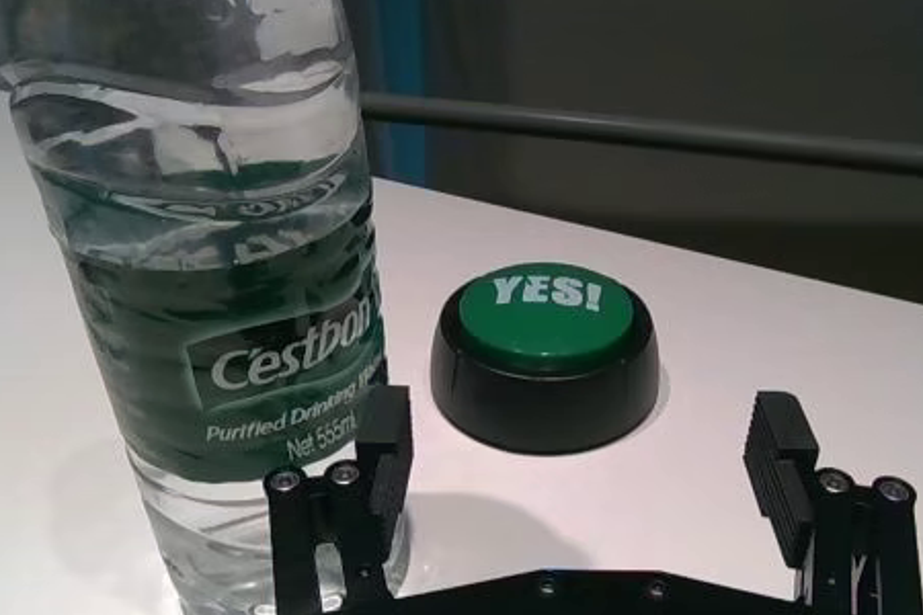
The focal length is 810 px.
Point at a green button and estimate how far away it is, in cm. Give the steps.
Location: (538, 314)
Edge pixels: (460, 317), (632, 317)
Apparent span = 632 - 460 = 172 px
True span ~ 6.2 cm
Depth = focal length * true span / apparent span = 810 * 6.2 / 172 = 29.2 cm
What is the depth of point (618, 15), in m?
0.66
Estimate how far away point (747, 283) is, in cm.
37.5
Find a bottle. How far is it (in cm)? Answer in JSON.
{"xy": [175, 48], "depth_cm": 12.8}
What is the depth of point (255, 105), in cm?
13.6
